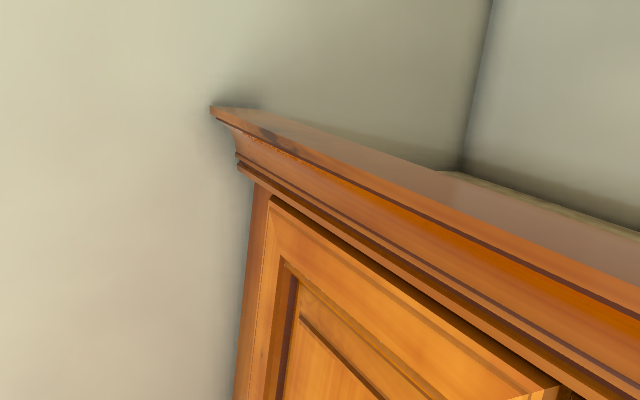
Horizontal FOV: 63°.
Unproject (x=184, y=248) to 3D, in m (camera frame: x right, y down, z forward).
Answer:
(-0.154, 0.055, 0.600)

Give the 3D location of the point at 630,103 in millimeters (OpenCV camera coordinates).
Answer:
(331, -103, 562)

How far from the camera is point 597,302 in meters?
0.21

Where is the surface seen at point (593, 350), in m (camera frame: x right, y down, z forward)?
(0.120, 0.066, 0.230)

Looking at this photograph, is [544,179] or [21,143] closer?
[21,143]

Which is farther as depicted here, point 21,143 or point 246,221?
point 246,221

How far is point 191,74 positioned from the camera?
54.9 cm

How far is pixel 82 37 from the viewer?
491 millimetres

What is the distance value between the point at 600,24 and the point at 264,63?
0.38 metres

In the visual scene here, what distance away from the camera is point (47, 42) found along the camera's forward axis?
0.48 m

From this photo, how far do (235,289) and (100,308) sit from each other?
15.5 cm

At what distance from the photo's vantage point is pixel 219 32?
0.55 meters

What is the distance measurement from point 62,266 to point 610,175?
59.4 cm

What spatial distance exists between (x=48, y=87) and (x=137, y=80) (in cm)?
8.0

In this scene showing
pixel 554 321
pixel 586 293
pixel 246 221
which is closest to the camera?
pixel 586 293

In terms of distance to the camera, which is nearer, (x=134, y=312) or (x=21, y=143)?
(x=21, y=143)

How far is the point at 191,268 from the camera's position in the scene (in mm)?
612

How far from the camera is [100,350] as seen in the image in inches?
23.06

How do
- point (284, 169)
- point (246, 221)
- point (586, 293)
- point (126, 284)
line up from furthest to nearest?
point (246, 221) > point (126, 284) > point (284, 169) > point (586, 293)

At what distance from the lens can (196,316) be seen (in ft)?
2.08

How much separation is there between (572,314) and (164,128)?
43.8cm

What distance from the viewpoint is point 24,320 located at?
1.761 ft

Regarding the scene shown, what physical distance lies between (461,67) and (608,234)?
521 millimetres
